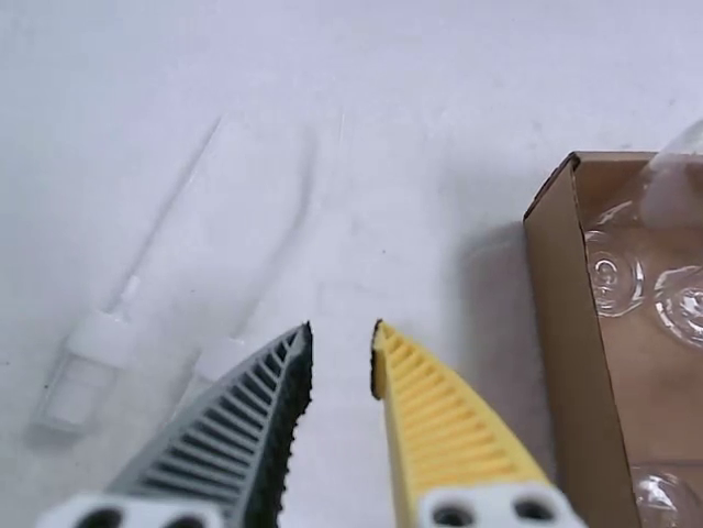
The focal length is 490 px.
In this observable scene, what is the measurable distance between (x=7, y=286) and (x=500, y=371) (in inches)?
8.11

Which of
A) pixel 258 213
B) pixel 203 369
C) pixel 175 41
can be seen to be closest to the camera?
pixel 203 369

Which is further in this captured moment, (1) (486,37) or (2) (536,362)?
(1) (486,37)

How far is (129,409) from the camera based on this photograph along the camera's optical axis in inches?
7.44

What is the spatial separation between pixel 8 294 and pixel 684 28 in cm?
37.9

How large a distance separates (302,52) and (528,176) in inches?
5.34

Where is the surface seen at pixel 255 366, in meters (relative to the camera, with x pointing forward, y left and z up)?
(0.111, 0.022, -0.023)

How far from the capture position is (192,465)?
84 millimetres

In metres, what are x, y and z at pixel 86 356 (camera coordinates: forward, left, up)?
(0.179, 0.095, -0.033)

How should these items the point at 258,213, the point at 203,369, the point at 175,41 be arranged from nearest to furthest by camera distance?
the point at 203,369
the point at 258,213
the point at 175,41

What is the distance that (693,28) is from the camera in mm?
290

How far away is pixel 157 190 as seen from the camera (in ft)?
0.749

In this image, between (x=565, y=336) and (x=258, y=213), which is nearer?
(x=565, y=336)

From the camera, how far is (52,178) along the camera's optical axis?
0.747 ft

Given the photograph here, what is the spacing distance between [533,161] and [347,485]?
0.173 meters

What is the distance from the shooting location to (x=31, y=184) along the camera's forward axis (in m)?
0.226

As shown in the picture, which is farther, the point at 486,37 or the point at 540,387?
the point at 486,37

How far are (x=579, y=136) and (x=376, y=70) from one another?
0.110 m

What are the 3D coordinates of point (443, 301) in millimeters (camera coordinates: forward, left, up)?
(214, -40, -16)

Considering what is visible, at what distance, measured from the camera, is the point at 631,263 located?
22.4cm

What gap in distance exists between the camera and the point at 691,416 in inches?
7.83

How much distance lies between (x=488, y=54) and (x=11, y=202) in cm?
24.9

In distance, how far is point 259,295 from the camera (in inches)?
8.30
